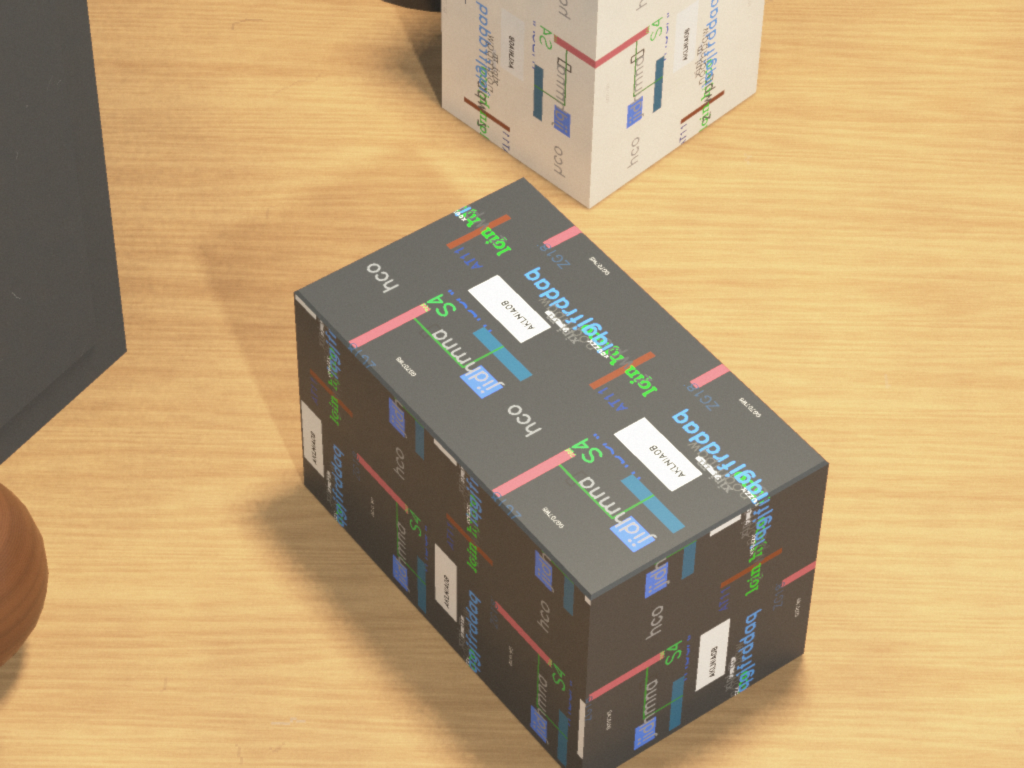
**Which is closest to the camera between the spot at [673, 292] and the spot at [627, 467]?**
The spot at [627, 467] is in front.

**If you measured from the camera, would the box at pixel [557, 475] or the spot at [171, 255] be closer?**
The box at pixel [557, 475] is nearer the lens.

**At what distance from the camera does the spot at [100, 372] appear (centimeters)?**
Around 67.5 centimeters.

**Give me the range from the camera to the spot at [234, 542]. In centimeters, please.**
The camera is 79.4 centimeters from the spot at [234, 542].

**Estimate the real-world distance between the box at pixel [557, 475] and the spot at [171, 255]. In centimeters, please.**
Roughly 19.3 centimeters in a straight line.

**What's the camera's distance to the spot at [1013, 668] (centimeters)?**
Roughly 76.9 centimeters.

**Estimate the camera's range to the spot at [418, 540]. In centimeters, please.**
75.8 centimeters or so.

